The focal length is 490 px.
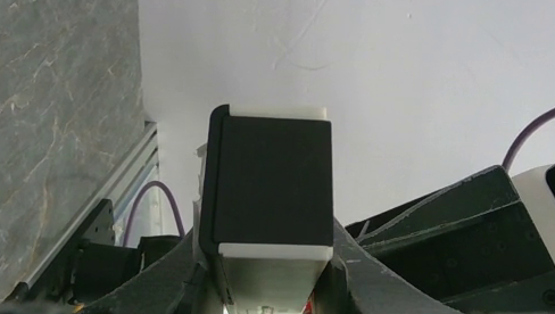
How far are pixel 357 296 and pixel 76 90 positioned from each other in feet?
1.593

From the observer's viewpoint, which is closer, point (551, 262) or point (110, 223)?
point (551, 262)

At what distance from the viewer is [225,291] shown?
106 millimetres

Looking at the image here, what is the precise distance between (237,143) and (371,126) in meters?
0.675

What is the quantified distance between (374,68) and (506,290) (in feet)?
1.685

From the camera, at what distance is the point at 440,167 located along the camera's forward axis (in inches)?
30.22

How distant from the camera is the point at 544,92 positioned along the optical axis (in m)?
0.704

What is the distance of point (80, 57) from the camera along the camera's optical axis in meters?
0.503

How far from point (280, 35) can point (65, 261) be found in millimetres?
407

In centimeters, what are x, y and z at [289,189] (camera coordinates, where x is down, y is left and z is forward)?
(0.6, -0.2, 8.7)

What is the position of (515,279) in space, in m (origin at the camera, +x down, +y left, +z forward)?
(0.058, -0.114, 0.234)

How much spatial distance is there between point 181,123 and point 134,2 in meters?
0.202

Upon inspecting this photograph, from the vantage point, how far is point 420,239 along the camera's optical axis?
23.6cm

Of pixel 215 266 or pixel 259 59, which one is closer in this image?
pixel 215 266

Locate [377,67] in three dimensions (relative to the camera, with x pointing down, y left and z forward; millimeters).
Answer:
(-129, -143, 707)

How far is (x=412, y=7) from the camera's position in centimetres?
66.7

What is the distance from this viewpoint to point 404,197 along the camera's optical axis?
2.608 ft

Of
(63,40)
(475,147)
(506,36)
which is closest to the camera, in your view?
(63,40)

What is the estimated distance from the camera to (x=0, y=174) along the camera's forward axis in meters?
0.385

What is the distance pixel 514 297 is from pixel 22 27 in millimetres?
397

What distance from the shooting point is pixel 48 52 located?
17.21 inches

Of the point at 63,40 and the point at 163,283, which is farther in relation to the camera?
the point at 63,40

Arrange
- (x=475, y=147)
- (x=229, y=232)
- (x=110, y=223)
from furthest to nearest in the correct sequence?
(x=475, y=147), (x=110, y=223), (x=229, y=232)
